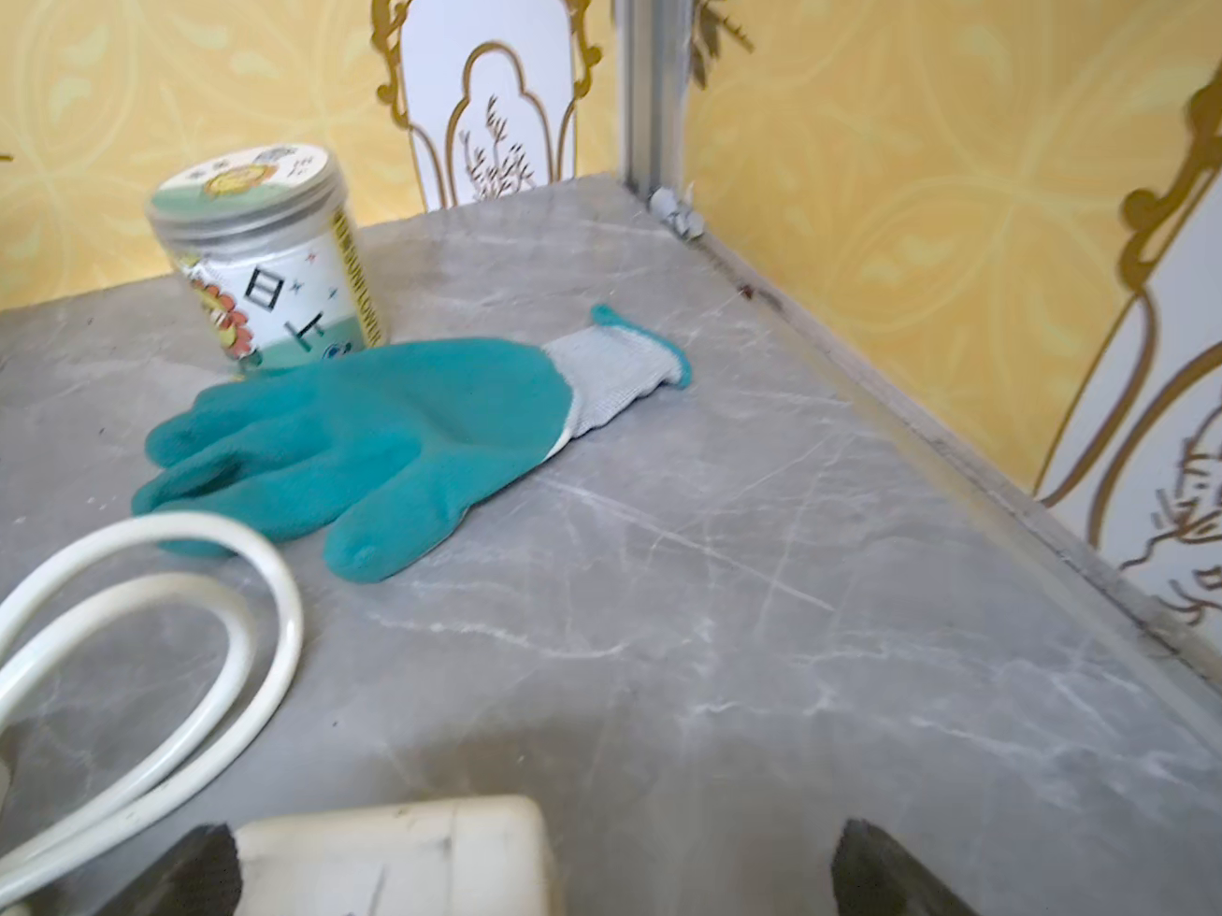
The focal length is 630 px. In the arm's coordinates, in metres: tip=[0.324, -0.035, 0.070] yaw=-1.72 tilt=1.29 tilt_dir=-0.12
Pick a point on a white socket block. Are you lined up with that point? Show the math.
White socket block: at (393, 914)
Where the gripper would land if it went straight down: (530, 884)
Offset right in the image ≈ -0.022 m
Offset up in the image ≈ -0.004 m
Image right, in the arm's axes = (cos(yaw), sin(yaw)) = (cos(-1.72), sin(-1.72)) = (-0.149, -0.989)
Image up, in the arm's axes = (-sin(yaw), cos(yaw)) = (0.989, -0.149)
Move = offset right × image right + offset up × image up = -0.022 × (-0.149, -0.989) + (-0.004) × (0.989, -0.149) = (-0.001, 0.022) m
Target = tip + move = (0.324, -0.035) + (-0.001, 0.022) = (0.323, -0.013) m
Length of the move = √((-0.001)² + 0.022²) = 0.022 m
Lined up (within 0.02 m)? 0.022 ≥ 0.02, so no
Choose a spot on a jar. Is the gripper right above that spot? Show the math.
Jar: at (266, 255)
Where the gripper would land if it went straight down: (530, 884)
Offset right in the image ≈ -0.107 m
Offset up in the image ≈ 0.223 m
Image right, in the arm's axes = (cos(yaw), sin(yaw)) = (cos(-1.72), sin(-1.72)) = (-0.149, -0.989)
Image up, in the arm's axes = (-sin(yaw), cos(yaw)) = (0.989, -0.149)
Move = offset right × image right + offset up × image up = -0.107 × (-0.149, -0.989) + 0.223 × (0.989, -0.149) = (0.236, 0.073) m
Target = tip + move = (0.324, -0.035) + (0.236, 0.073) = (0.560, 0.038) m
Length of the move = √(0.236² + 0.073²) = 0.247 m
Lined up (within 0.02 m)? 0.247 ≥ 0.02, so no
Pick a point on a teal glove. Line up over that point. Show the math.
Teal glove: at (383, 442)
Where the gripper would land if it went straight down: (530, 884)
Offset right in the image ≈ -0.060 m
Offset up in the image ≈ 0.161 m
Image right, in the arm's axes = (cos(yaw), sin(yaw)) = (cos(-1.72), sin(-1.72)) = (-0.149, -0.989)
Image up, in the arm's axes = (-sin(yaw), cos(yaw)) = (0.989, -0.149)
Move = offset right × image right + offset up × image up = -0.060 × (-0.149, -0.989) + 0.161 × (0.989, -0.149) = (0.168, 0.035) m
Target = tip + move = (0.324, -0.035) + (0.168, 0.035) = (0.492, 0.000) m
Length of the move = √(0.168² + 0.035²) = 0.172 m
Lined up to begin with (within 0.02 m)? 0.172 ≥ 0.02, so no
